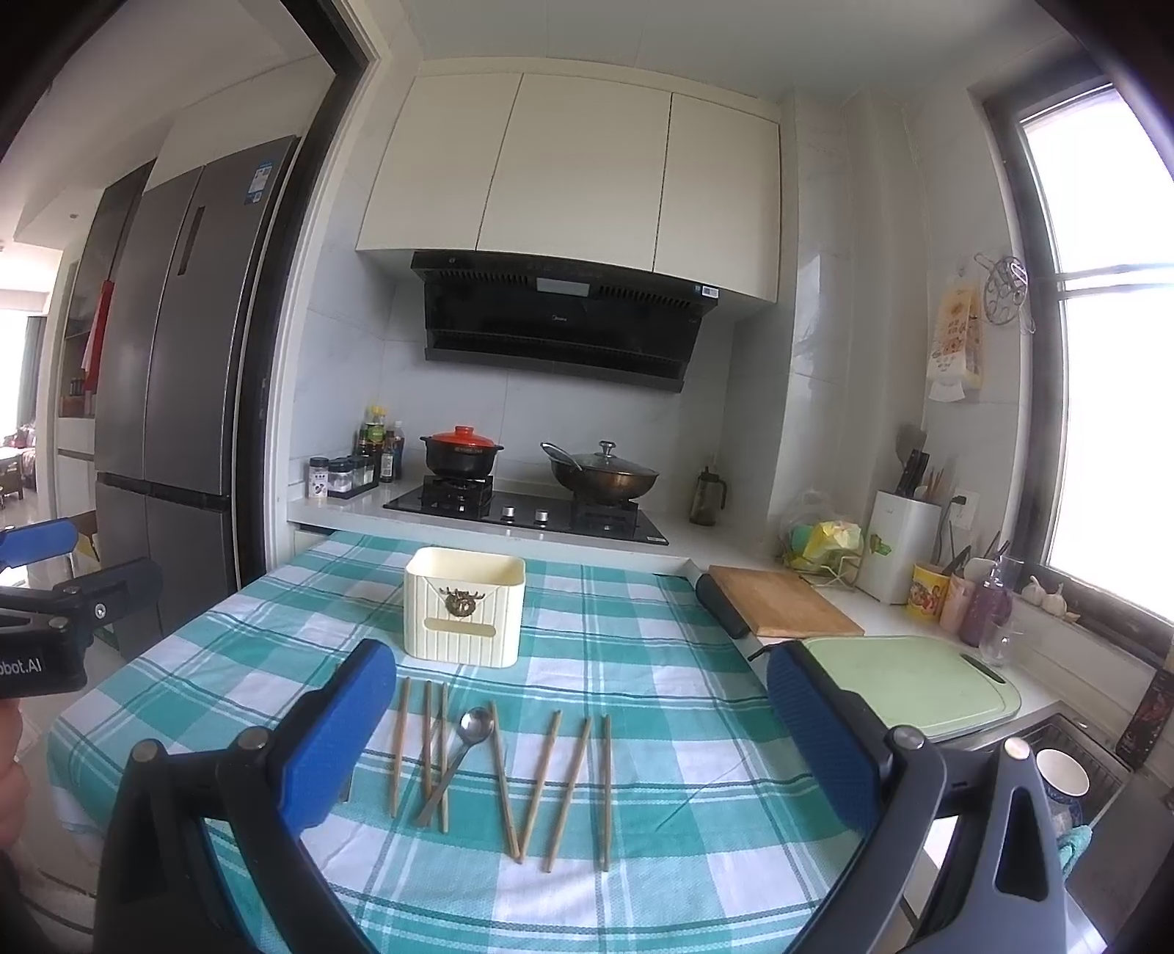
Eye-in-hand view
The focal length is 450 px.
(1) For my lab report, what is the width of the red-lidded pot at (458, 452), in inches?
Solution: 8.3 in
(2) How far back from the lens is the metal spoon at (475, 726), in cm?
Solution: 43.9 cm
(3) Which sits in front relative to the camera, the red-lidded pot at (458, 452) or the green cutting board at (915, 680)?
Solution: the green cutting board
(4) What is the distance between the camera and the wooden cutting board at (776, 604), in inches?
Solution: 29.3 in
